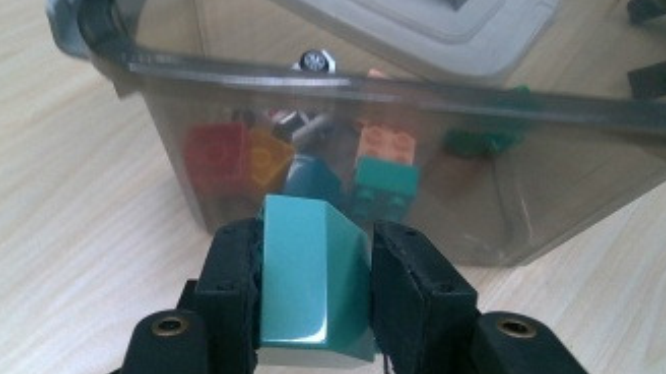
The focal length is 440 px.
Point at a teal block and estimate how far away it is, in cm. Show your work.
Location: (386, 179)
Edges: (355, 186), (415, 197)
Size in pixels = √((415 − 355)² + (197 − 186)²) = 61 px
True size ≈ 2.5 cm
Depth = focal length × true size / size in pixels = 440 × 2.5 / 61 = 18.0 cm
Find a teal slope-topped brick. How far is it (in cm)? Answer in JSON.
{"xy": [315, 332], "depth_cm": 8.7}
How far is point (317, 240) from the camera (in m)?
0.097
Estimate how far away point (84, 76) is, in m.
0.308
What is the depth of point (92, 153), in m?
0.273
